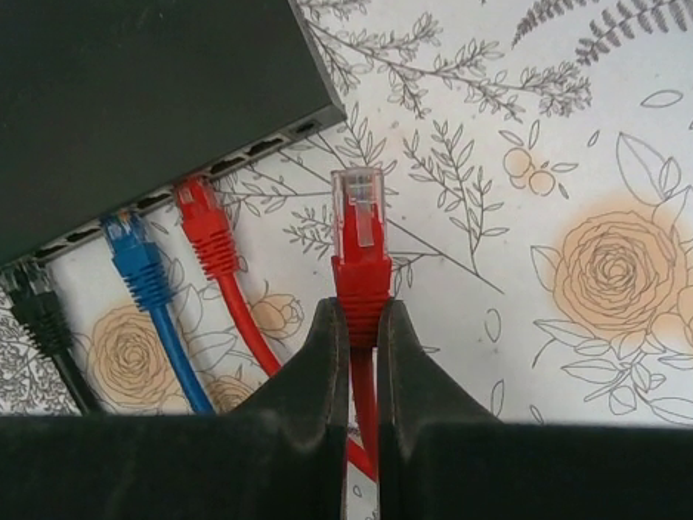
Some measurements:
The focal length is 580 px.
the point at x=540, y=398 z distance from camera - 191 millimeters
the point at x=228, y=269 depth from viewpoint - 194 millimeters
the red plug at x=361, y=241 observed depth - 133 millimeters
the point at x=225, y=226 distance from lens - 196 millimeters
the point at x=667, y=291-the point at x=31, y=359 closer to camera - the point at x=667, y=291
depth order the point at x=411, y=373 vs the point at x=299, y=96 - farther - the point at x=299, y=96
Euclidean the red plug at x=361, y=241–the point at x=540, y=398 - 97 millimeters
